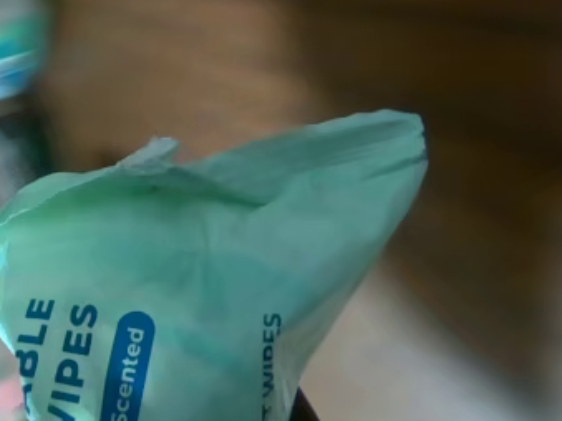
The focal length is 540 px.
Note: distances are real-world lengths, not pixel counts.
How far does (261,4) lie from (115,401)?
3.07 inches

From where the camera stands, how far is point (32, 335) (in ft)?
0.220

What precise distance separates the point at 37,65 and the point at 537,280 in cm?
16.4

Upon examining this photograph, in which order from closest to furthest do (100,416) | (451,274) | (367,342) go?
(100,416) → (451,274) → (367,342)

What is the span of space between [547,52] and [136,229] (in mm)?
60

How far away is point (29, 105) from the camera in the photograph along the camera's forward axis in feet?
0.646

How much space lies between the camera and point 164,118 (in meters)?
0.141

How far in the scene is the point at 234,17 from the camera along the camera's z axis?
11.2 centimetres

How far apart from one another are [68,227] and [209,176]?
2.2cm

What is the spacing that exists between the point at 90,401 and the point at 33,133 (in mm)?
168

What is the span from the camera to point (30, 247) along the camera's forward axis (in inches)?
2.82

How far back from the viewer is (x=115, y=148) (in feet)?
0.543

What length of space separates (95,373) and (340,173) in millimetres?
44

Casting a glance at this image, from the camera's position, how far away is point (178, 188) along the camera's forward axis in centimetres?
7.7

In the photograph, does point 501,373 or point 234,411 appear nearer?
point 234,411

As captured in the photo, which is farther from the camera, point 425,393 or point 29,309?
point 425,393

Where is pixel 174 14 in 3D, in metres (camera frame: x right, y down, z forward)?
(-0.025, -0.045, 0.123)

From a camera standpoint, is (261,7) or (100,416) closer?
(100,416)

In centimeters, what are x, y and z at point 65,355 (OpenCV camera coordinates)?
(-2.8, 1.9, 6.7)

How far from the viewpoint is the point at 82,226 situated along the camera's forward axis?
0.073 meters

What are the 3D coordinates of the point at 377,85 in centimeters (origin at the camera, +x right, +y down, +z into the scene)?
(1.6, -2.1, 9.7)

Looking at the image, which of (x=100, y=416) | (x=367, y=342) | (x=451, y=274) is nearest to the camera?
(x=100, y=416)

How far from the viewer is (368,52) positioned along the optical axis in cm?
9.5
